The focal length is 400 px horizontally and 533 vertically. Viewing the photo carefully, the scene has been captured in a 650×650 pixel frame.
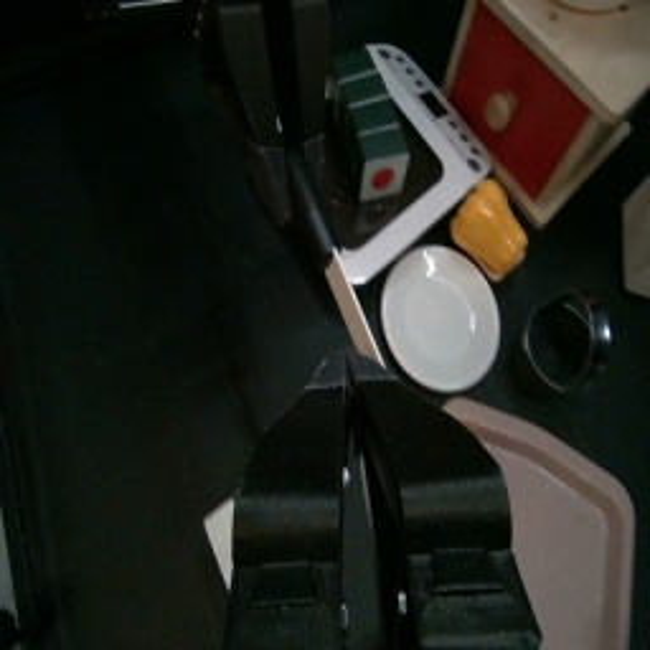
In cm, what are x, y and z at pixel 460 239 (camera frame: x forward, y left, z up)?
(35.8, -12.3, 5.8)

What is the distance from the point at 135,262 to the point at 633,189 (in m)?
0.491

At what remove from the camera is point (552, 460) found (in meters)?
0.296

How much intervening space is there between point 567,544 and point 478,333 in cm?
13.0

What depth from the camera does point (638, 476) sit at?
0.305 m

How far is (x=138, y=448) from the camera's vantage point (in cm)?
29.9

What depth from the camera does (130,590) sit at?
26.7 centimetres

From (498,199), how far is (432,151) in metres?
0.068

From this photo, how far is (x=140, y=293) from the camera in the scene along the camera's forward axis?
34.4 centimetres

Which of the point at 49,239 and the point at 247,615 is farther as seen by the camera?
the point at 49,239

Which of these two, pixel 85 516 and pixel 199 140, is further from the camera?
pixel 199 140

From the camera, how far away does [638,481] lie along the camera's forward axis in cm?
30.4

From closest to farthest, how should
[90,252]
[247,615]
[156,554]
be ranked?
1. [247,615]
2. [156,554]
3. [90,252]

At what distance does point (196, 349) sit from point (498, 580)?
11.50 inches

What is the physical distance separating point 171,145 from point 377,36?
256mm

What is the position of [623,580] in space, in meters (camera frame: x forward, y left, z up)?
(0.270, -0.204, -0.130)

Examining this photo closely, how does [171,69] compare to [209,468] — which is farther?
[171,69]

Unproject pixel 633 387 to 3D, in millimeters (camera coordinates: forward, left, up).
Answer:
(329, -258, -38)

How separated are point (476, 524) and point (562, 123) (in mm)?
348

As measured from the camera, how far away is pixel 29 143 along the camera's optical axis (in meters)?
0.402

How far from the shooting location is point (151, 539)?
0.913 ft

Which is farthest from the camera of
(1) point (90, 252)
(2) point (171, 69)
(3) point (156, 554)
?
(2) point (171, 69)

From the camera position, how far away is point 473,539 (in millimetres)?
71
